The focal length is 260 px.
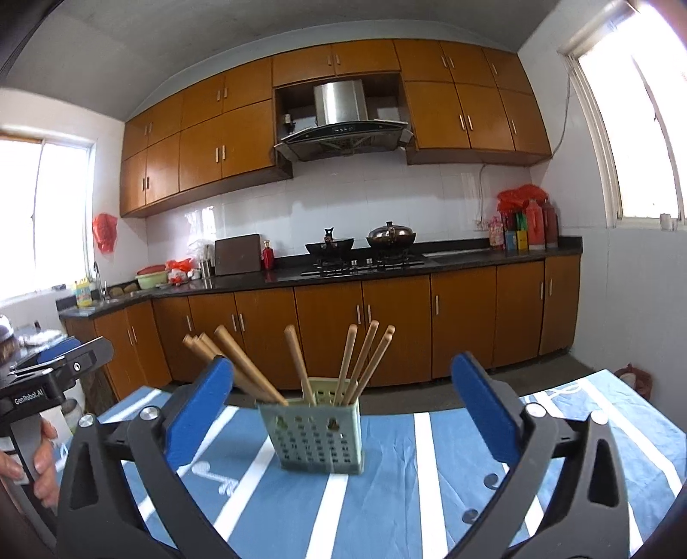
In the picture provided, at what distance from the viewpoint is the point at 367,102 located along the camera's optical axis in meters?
1.823

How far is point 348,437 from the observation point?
0.309m

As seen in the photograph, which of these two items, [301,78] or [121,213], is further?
[121,213]

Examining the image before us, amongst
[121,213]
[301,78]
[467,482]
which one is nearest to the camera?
[467,482]

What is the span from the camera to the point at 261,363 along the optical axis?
1.596 m

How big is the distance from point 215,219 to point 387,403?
1.970 m

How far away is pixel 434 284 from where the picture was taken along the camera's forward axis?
142.3 cm

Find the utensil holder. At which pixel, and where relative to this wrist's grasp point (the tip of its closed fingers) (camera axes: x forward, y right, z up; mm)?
[316,434], offset (187, -38, -175)

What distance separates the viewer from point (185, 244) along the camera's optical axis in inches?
84.55

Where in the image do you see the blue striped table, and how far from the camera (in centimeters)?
(451, 473), 29.0 centimeters

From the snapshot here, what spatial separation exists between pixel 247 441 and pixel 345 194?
1.831 m

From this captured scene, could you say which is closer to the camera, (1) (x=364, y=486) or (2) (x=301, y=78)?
(1) (x=364, y=486)

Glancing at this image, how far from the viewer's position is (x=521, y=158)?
5.107ft

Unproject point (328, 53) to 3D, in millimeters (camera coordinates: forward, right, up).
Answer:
(1422, -111, 1663)

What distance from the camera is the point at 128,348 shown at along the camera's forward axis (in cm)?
131.5

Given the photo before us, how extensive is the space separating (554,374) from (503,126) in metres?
1.749

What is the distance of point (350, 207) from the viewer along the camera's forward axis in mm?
1968

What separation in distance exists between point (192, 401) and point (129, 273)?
8.830ft

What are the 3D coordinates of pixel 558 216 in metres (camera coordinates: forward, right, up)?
(1.496, 1.650, 0.486)
